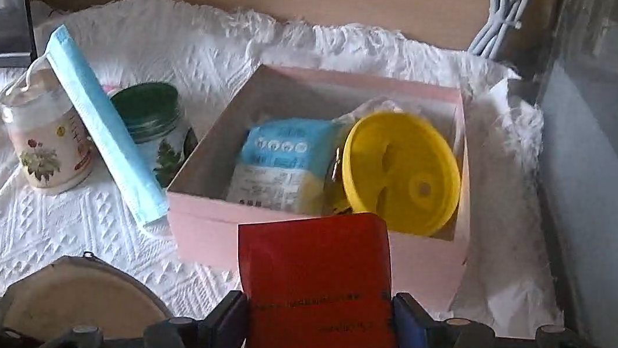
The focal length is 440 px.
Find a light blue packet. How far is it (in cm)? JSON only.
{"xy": [274, 160], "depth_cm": 30.2}
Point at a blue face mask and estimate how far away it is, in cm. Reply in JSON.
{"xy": [108, 131], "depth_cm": 28.6}
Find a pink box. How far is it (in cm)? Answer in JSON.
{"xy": [207, 219], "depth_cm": 26.3}
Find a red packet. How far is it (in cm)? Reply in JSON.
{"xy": [315, 289], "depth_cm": 11.6}
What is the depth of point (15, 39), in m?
0.370
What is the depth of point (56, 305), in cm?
15.9
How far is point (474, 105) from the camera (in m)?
0.389
